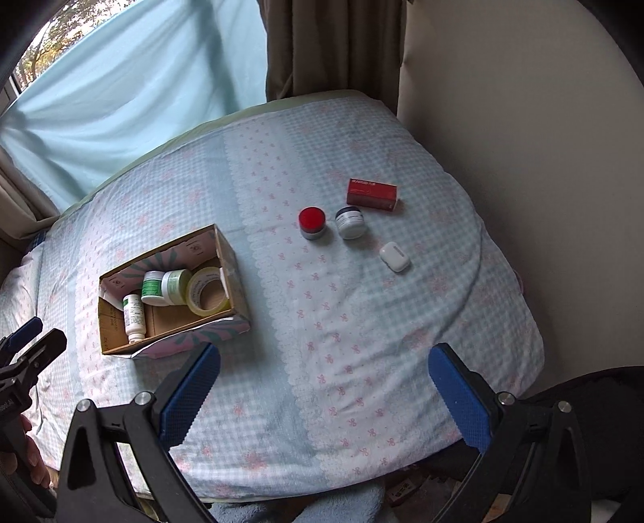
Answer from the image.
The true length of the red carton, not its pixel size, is 0.102m.
